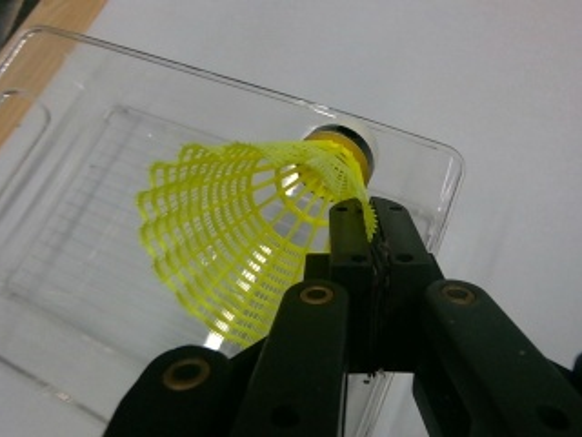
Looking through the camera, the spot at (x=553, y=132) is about 23.1cm away.
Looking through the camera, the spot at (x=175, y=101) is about 29.9cm away.
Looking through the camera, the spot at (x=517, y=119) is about 23.8cm away.
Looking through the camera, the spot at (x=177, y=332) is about 24.6cm away.
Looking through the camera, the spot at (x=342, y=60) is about 27.9cm away.
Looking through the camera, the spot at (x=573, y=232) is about 21.1cm away.
